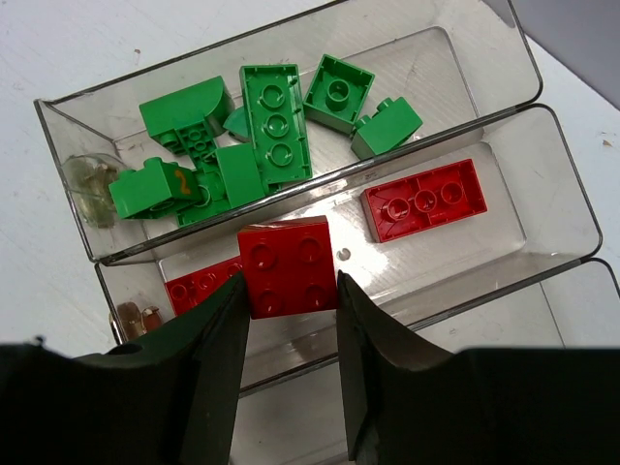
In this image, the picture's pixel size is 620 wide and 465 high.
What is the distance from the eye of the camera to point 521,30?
0.180 m

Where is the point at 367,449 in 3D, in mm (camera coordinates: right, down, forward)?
(12, 43, 76)

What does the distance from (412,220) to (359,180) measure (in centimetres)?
3.9

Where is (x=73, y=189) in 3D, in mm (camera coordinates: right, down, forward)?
(-109, -22, 172)

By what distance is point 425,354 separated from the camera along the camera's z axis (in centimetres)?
7.3

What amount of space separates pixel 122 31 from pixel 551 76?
0.905 feet

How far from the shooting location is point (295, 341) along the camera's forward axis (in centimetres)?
23.2

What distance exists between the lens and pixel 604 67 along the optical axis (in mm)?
238

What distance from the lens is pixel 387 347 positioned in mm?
77

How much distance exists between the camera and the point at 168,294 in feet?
0.690

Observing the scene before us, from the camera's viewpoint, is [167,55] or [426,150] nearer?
[426,150]

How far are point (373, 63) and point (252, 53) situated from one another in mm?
83

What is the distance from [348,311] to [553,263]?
13.7 centimetres

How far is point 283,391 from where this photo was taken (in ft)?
0.771

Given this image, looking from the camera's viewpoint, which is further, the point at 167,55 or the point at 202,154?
the point at 167,55

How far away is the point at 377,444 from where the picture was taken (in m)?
0.068

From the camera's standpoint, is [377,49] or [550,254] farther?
[377,49]

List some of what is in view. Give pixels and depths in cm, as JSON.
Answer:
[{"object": "red-brick bin", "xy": [573, 194], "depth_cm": 18.5}]
